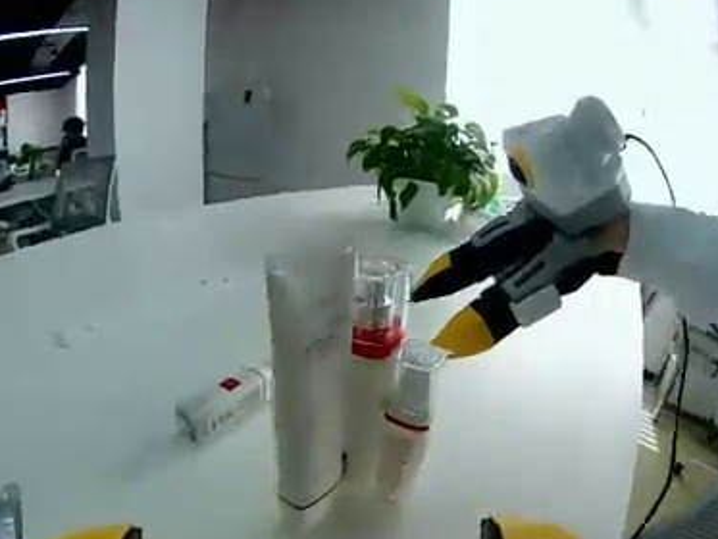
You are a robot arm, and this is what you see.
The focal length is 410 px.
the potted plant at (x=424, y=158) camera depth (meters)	0.98
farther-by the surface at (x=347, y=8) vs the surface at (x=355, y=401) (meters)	2.42
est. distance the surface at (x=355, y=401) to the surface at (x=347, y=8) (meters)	3.19
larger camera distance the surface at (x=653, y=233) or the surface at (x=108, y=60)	surface at (x=108, y=60)
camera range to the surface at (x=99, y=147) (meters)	2.52
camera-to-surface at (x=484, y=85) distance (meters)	2.36
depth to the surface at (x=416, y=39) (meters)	2.46
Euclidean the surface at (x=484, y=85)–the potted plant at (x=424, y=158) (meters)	1.79
